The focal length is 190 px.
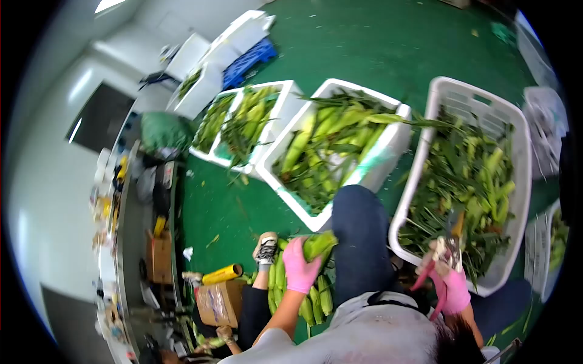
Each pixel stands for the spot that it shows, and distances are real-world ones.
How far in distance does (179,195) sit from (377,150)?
2.227 m

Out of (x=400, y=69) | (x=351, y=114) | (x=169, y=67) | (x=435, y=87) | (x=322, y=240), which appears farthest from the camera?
(x=169, y=67)

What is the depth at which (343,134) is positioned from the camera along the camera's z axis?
2.380 feet

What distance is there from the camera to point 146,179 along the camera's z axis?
1974 mm

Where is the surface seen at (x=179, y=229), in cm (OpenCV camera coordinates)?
(-128.0, 59.0, 186.1)

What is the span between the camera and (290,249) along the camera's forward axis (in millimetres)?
455

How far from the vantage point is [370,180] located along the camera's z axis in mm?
646

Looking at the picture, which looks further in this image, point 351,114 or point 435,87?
point 351,114

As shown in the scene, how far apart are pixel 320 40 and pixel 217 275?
232.1cm

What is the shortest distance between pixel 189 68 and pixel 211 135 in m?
1.316

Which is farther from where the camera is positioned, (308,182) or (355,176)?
(308,182)

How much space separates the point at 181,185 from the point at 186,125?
767 millimetres

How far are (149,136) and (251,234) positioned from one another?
5.584ft

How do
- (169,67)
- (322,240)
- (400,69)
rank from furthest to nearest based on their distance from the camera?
(169,67)
(400,69)
(322,240)

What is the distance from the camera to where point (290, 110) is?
0.983 meters

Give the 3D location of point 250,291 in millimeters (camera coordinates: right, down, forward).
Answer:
(-227, 667, 944)

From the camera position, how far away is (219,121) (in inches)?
49.76

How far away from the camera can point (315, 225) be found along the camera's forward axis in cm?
63.3

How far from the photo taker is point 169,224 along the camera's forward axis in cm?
167.7

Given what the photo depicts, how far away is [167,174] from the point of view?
1.918 meters

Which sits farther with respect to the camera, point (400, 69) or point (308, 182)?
point (400, 69)

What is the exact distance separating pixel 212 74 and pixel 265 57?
0.633 meters

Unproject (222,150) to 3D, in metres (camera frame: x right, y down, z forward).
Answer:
(-0.394, -0.170, 1.055)
